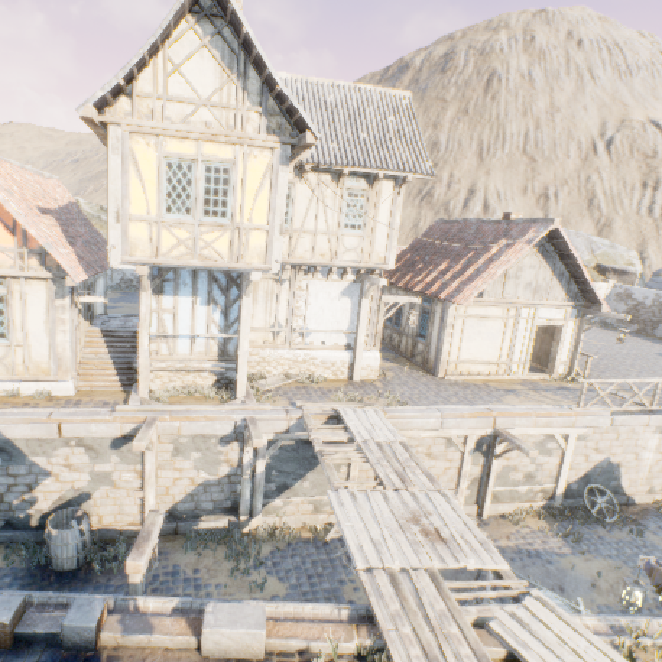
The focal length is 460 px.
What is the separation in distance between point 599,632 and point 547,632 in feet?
3.04

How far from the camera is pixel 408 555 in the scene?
736 centimetres

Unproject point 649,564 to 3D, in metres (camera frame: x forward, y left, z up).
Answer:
(8.92, -5.58, -4.14)

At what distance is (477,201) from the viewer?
6079cm

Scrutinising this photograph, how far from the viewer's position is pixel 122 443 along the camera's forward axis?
11.3m

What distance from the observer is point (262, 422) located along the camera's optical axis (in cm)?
1222

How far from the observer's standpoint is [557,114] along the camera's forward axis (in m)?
71.9

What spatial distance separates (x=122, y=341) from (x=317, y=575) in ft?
29.4

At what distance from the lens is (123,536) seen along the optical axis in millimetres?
11423

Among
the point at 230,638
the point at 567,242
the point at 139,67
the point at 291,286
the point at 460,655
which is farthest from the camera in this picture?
the point at 567,242

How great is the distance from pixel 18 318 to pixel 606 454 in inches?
730

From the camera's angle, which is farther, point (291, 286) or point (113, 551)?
point (291, 286)

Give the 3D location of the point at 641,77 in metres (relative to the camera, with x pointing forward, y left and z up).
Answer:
(79.46, -48.50, 40.23)

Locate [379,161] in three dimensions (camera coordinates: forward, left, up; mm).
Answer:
(14726, -1442, 5314)

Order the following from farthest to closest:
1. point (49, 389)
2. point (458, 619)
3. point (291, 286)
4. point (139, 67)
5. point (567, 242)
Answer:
1. point (567, 242)
2. point (291, 286)
3. point (49, 389)
4. point (139, 67)
5. point (458, 619)

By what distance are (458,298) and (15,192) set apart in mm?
13951

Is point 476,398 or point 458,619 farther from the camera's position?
point 476,398

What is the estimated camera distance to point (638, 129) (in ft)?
221

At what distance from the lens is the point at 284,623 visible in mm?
5844

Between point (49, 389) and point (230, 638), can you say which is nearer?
point (230, 638)

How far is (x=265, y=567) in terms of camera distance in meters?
11.5

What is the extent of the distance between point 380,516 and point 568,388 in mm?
13086

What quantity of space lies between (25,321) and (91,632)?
929 cm
